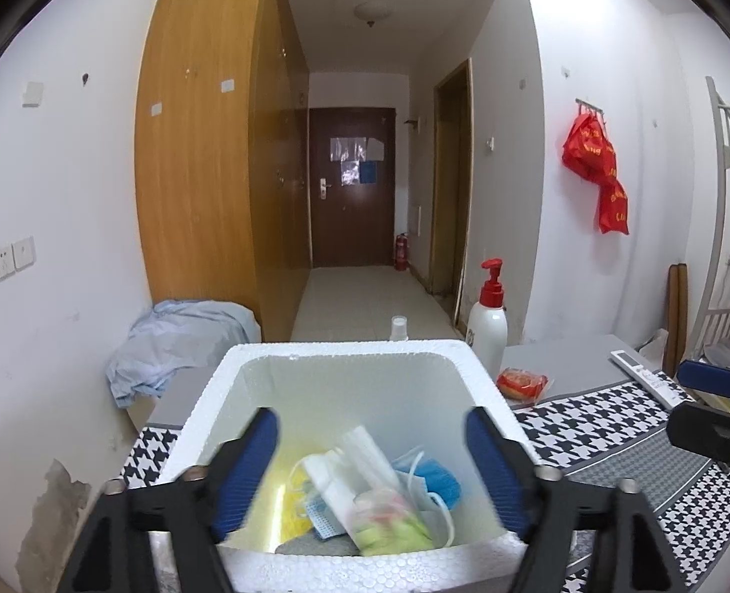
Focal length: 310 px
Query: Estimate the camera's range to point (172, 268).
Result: 1.25 metres
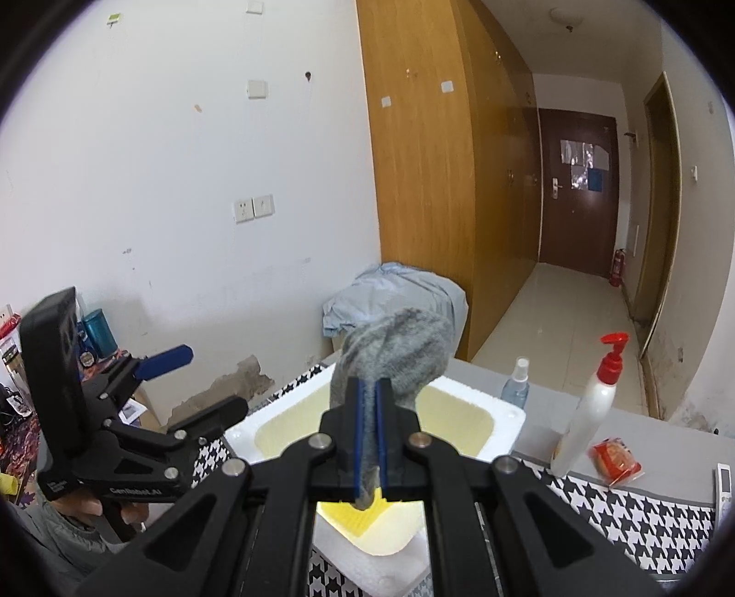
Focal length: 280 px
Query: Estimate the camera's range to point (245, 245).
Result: 1.03 metres
